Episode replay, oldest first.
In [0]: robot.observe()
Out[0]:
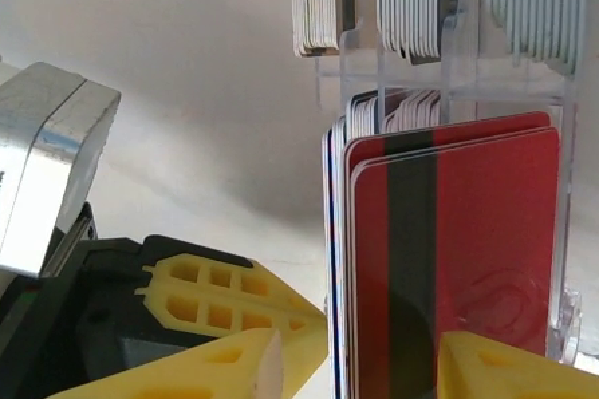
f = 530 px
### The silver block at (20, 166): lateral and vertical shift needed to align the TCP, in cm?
left 7.5 centimeters and up 2.0 centimeters

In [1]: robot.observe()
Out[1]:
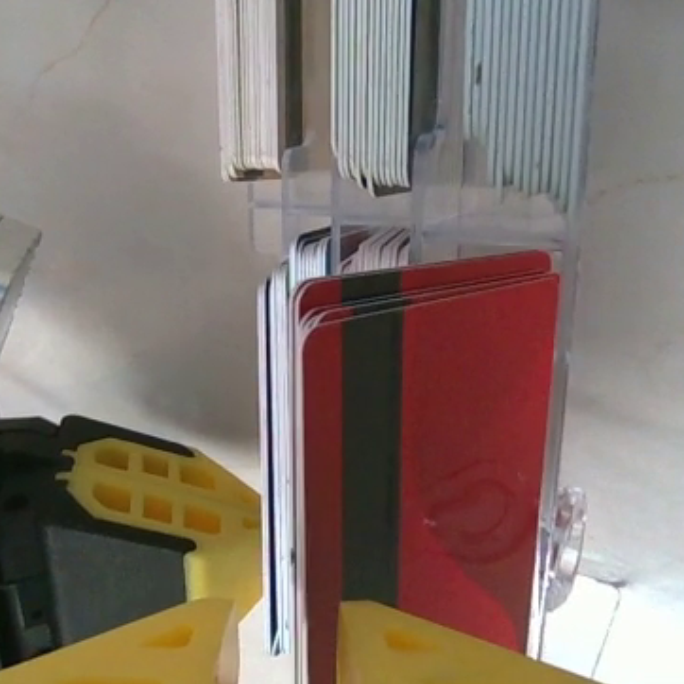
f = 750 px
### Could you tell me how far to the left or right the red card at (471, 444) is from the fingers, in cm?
right 2.6 centimeters

